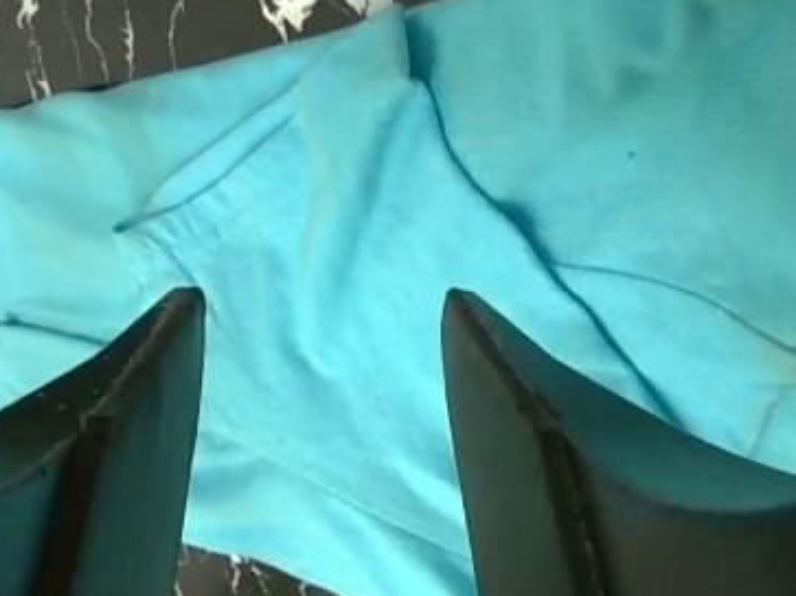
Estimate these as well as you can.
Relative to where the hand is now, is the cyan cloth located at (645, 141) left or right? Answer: right
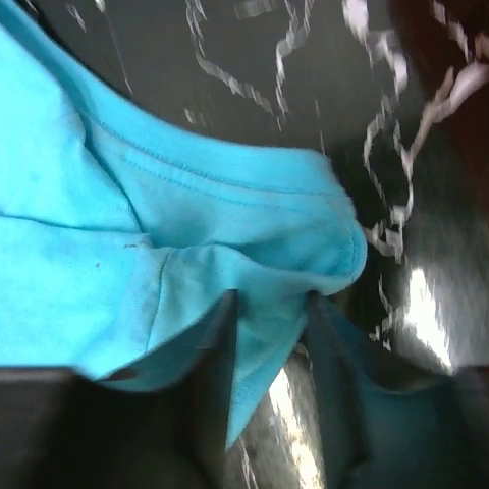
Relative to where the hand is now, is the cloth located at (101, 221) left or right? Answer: left
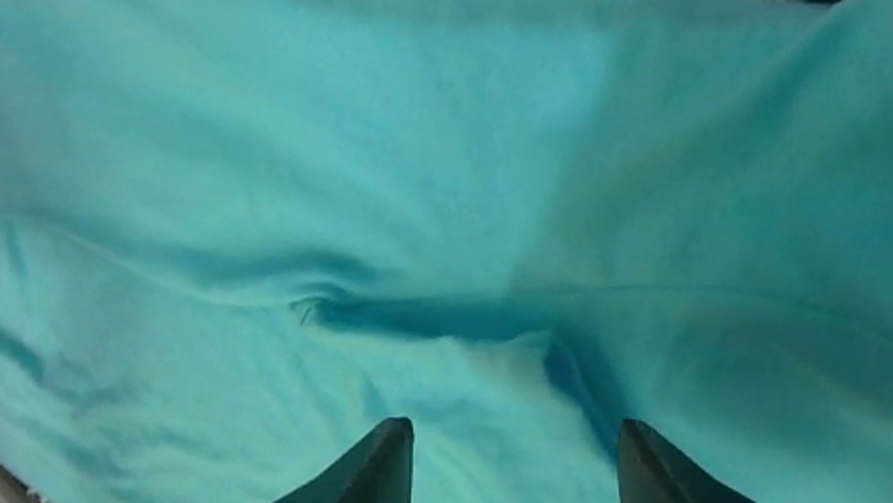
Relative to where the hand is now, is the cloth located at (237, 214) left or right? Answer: left
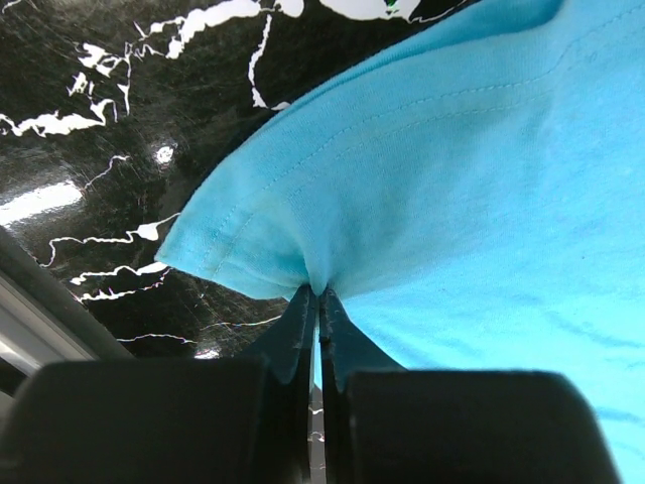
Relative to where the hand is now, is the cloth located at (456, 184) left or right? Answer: right
